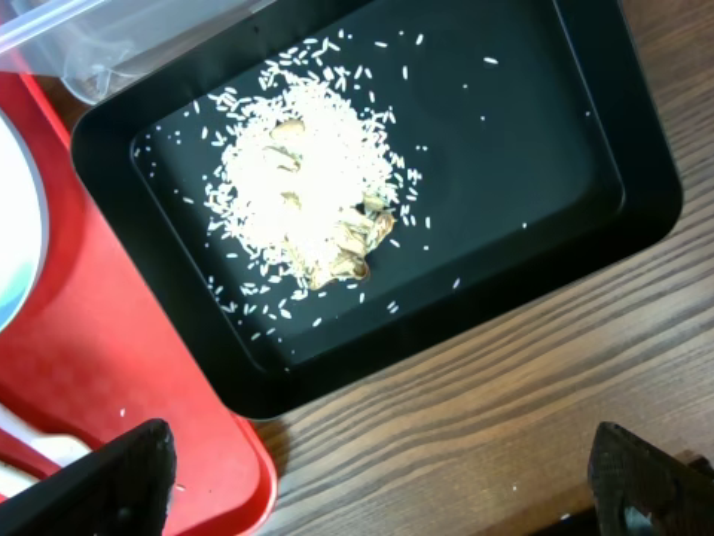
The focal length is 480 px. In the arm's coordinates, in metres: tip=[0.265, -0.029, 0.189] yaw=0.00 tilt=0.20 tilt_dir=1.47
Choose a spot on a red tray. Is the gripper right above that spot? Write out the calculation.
Red tray: pixel (89, 369)
Going straight down, the gripper lands at: (376, 252)
Offset right in the image ≈ -0.182 m
Offset up in the image ≈ -0.077 m
Image right, in the arm's axes = (cos(yaw), sin(yaw)) = (cos(0.00), sin(0.00)) = (1.000, 0.000)
Image up, in the arm's axes = (-sin(yaw), cos(yaw)) = (0.000, 1.000)
Move = offset right * image right + offset up * image up = -0.182 * (1.000, 0.000) + (-0.077) * (0.000, 1.000) = (-0.182, -0.077) m
Target = tip + move = (0.265, -0.029) + (-0.182, -0.077) = (0.083, -0.106) m
Distance to move = sqrt((-0.182)^2 + (-0.077)^2) = 0.198 m
Lined up (within 0.02 m)? 0.198 >= 0.02, so no
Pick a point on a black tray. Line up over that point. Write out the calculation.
Black tray: pixel (549, 188)
Going straight down, the gripper lands at: (376, 252)
Offset right in the image ≈ 0.099 m
Offset up in the image ≈ 0.038 m
Image right, in the arm's axes = (cos(yaw), sin(yaw)) = (cos(0.00), sin(0.00)) = (1.000, 0.000)
Image up, in the arm's axes = (-sin(yaw), cos(yaw)) = (0.000, 1.000)
Move = offset right * image right + offset up * image up = 0.099 * (1.000, 0.000) + 0.038 * (0.000, 1.000) = (0.099, 0.038) m
Target = tip + move = (0.265, -0.029) + (0.099, 0.038) = (0.364, 0.009) m
Distance to move = sqrt(0.099^2 + 0.038^2) = 0.106 m
Lined up before the move (within 0.02 m)? 0.106 >= 0.02, so no
